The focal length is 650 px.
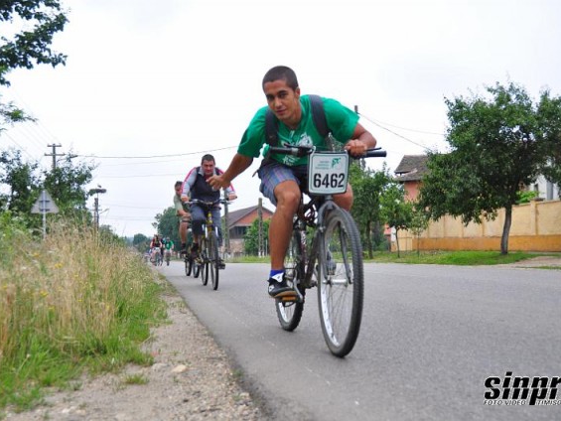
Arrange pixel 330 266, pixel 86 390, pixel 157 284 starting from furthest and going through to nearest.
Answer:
1. pixel 157 284
2. pixel 330 266
3. pixel 86 390

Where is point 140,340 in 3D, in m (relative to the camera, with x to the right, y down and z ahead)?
(-1.00, 0.93, 4.66)

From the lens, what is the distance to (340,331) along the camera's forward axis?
3805 millimetres

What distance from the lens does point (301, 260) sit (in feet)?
15.0

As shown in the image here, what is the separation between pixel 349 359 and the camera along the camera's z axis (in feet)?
12.3

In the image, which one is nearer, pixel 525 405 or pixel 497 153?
pixel 525 405

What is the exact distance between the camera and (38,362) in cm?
367

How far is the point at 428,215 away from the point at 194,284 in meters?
16.8

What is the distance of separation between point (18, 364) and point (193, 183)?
21.5ft

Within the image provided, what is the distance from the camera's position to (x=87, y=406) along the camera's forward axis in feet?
9.90

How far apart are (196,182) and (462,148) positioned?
1549 cm

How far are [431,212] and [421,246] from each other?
1598cm

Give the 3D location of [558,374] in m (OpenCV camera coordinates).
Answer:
(1.36, 0.80, 3.19)

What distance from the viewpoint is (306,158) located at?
4.57 m

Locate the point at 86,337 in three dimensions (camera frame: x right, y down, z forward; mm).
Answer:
(-1214, 794, 4080)

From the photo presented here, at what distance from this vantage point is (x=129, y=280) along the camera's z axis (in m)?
7.00

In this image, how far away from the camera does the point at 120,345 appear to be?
4135 mm

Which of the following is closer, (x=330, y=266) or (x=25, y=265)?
(x=330, y=266)

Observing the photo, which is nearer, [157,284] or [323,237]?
[323,237]

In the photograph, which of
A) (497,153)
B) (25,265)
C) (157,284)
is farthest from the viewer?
(497,153)

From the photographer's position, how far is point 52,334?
4043 mm

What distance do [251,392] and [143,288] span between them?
15.6 feet

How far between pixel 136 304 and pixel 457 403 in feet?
13.5
